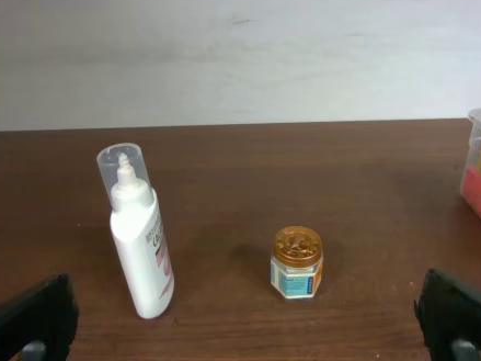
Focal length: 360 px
Operator: Judging by the image, how wide do you think the jar at <297, 255> is?
Robot: 0.041 meters
Operator: Which is closer to where the photo was taken from, the bottle at <136, 222> or the jar at <297, 255>?
Robot: the bottle
Operator: Tell me how wide the bottle at <136, 222> is.
Robot: 0.033 meters
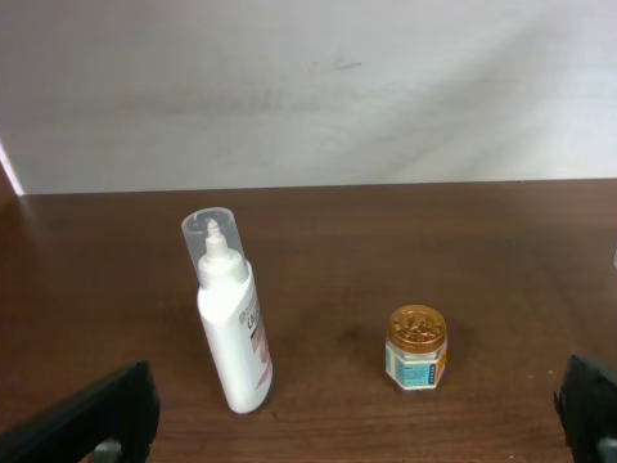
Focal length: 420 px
Operator: Which is closer to where the photo was taken from, the jar at <417, 333> or the bottle at <228, 301>?
Robot: the bottle
